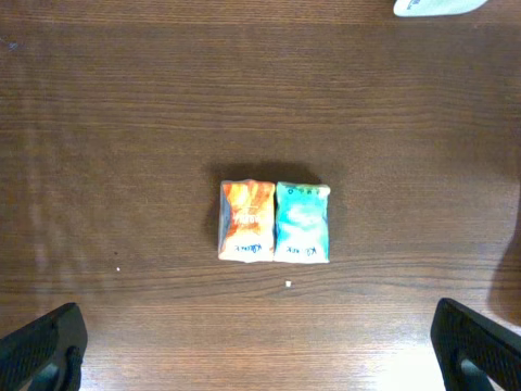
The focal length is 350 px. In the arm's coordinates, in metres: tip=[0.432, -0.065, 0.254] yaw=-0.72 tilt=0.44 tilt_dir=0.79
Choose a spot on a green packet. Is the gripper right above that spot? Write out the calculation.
Green packet: at (302, 199)
Spot straight below the gripper: (253, 227)
Error right in the image: about 0.044 m
Error up in the image: about 0.027 m
Image right, in the arm's axes = (cos(yaw), sin(yaw)) = (cos(-0.72), sin(-0.72)) = (0.752, -0.659)
Image up, in the arm's axes = (-sin(yaw), cos(yaw)) = (0.659, 0.752)
Move = error right * image right + error up * image up = 0.044 * (0.752, -0.659) + 0.027 * (0.659, 0.752) = (0.051, -0.009) m
Goal = tip + move = (0.432, -0.065) + (0.051, -0.009) = (0.483, -0.074) m
Distance to move = sqrt(0.051^2 + (-0.009)^2) = 0.052 m
Lined up (within 0.02 m)? 0.052 >= 0.02, so no
